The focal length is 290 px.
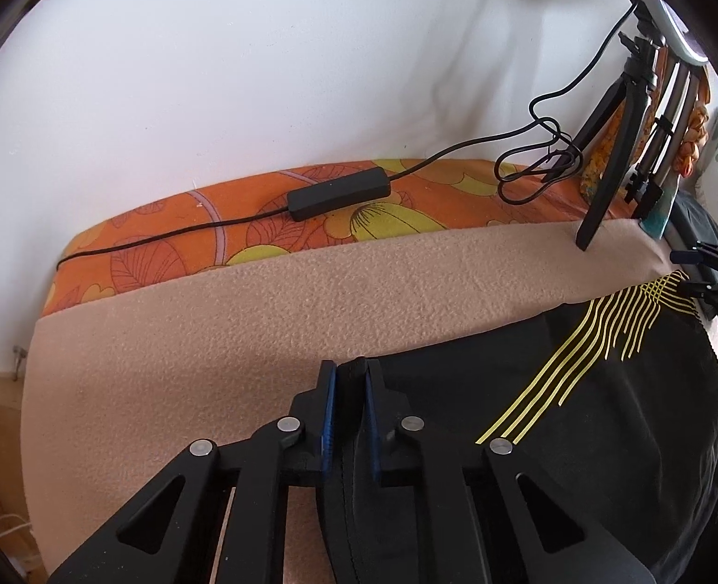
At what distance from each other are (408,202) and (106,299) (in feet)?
0.749

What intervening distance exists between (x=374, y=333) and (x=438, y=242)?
76 millimetres

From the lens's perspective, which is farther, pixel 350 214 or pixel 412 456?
pixel 350 214

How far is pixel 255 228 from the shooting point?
18.0 centimetres

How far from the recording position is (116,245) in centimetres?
16.9

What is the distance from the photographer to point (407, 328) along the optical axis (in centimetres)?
14.3

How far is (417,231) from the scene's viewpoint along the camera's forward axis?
0.184 m

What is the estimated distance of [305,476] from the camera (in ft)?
0.196

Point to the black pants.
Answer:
[588, 428]

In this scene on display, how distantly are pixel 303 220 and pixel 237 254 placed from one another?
49 millimetres

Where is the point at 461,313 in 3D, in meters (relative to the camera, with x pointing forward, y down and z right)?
(0.149, 0.012, 0.056)

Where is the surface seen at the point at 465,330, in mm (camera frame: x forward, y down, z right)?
(143, 20, 56)

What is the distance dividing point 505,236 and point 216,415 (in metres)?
0.212

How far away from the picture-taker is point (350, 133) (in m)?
0.207

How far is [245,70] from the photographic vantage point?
0.141 meters

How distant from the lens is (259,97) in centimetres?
16.2

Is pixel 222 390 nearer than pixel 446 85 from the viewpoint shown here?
Yes
